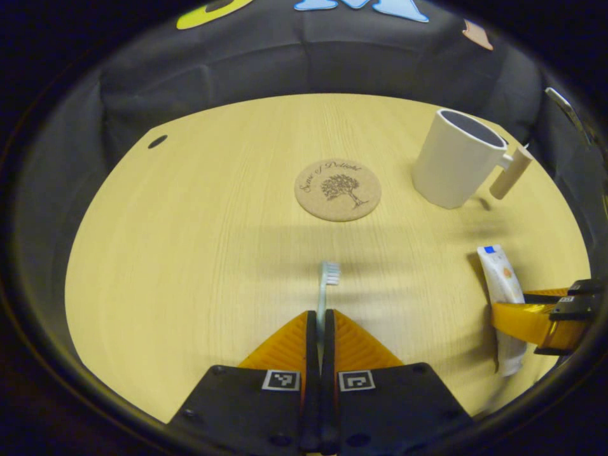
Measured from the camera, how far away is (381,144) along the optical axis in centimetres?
26.7

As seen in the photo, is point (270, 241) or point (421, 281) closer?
point (421, 281)

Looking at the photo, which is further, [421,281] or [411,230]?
[411,230]

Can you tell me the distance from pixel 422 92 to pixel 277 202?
626 mm

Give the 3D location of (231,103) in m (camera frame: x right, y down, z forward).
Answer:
(-0.247, -0.464, 0.521)

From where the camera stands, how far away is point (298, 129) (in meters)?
0.306

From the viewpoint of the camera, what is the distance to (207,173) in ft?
0.866

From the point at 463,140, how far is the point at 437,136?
1.28 inches

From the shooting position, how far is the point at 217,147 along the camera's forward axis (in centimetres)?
30.2

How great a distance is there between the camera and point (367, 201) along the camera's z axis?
20.6 cm

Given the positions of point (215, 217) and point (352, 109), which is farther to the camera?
point (352, 109)

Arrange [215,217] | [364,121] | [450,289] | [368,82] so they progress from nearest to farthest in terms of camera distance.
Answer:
[450,289]
[215,217]
[364,121]
[368,82]

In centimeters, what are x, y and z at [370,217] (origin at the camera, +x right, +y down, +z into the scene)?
(6.7, -1.3, 19.8)

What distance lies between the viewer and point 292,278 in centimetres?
17.2

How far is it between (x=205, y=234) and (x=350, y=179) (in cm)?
17.9

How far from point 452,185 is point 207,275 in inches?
10.56

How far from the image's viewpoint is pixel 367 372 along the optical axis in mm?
60

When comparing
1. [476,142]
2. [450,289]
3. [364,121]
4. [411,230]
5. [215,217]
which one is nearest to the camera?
[476,142]

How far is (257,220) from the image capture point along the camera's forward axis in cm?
20.9

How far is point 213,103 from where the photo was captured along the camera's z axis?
20.11 inches

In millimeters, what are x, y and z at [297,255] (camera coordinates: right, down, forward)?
(-6, 28, 183)

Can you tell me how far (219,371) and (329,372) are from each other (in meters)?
0.048

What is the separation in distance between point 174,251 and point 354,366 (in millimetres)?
219
